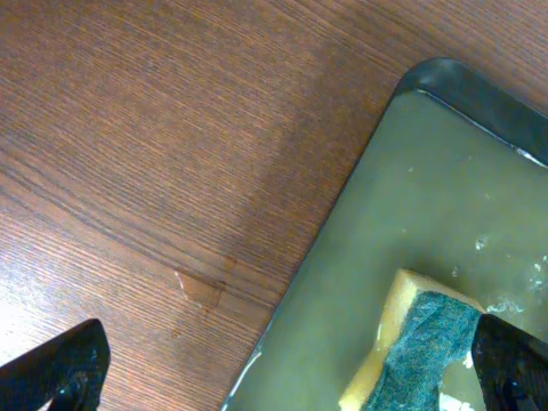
Given 0.1 m, is the point at (55, 340) nearer the camera than that? Return JSON.
Answer: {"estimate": true}
Given 0.4 m, is the point at (27, 206) nearer the camera than that? Return JSON.
Answer: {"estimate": true}
Given 0.094 m, is the point at (283, 257) nearer the camera than that? Return JSON.
Answer: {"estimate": false}
